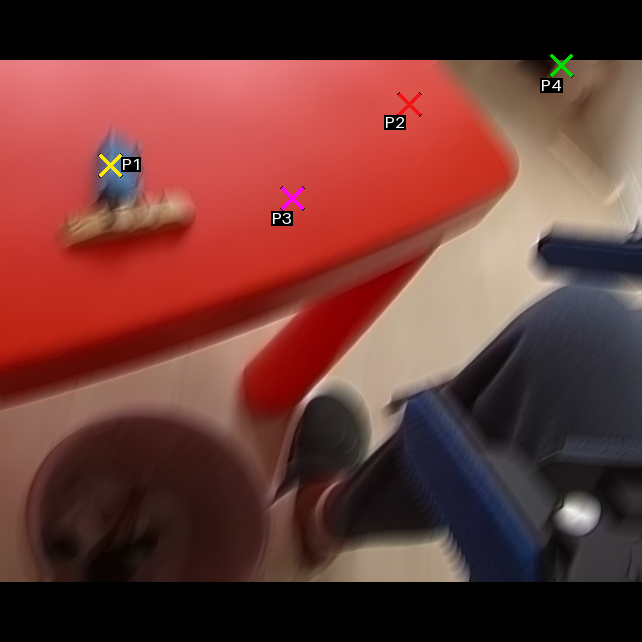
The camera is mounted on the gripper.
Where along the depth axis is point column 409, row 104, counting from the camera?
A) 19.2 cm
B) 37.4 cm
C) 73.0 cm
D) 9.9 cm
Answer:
B
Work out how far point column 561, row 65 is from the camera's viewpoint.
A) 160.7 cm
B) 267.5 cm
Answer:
A
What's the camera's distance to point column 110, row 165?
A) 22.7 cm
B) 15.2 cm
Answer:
A
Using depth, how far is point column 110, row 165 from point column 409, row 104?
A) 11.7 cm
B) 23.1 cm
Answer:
B
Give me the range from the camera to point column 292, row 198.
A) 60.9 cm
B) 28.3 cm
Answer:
B
